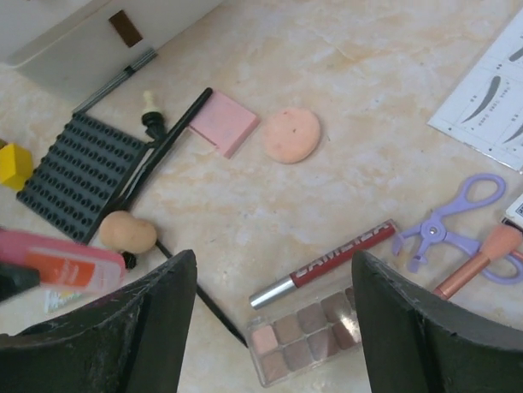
(1) how far ahead of the gripper tips is the yellow brick located at (x=13, y=155) along its axis
[cm] Roughly is fine. Format: JSON
Solution: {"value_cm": 25}
(2) How much left-right adjustment before the fingers are lined up with the yellow brick located at (x=13, y=155), in cm? Roughly is fine. Format: JSON Count right as positive.
Solution: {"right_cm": -32}
